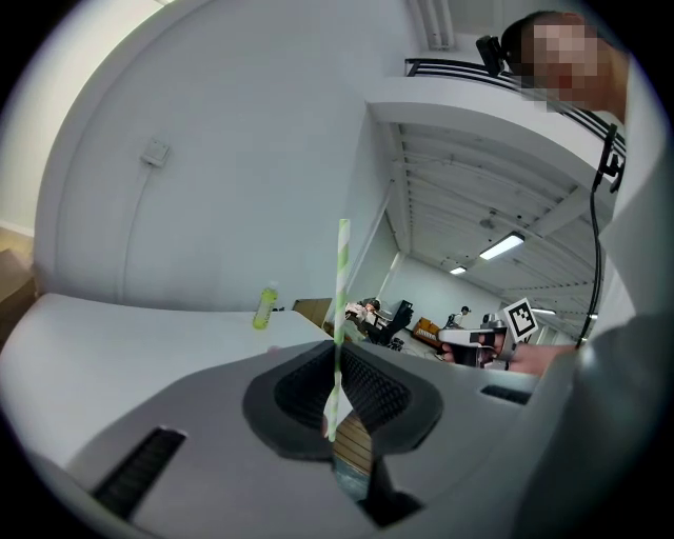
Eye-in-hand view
Relative to the camera, the spot at (392, 278) sits at a depth of 5.29 m.
The depth of the spot at (418, 194) is 2.24 m.
The spot at (338, 138) is at a depth of 0.86 m.
Along the camera's viewing axis, the spot at (361, 339) is 1.46 m out.
The range from the camera to the spot at (389, 221) is 3.13 m.
Looking through the camera, the spot at (453, 336) is about 0.23 m away.
Measured from the camera, the spot at (473, 244) is 2.73 m away.
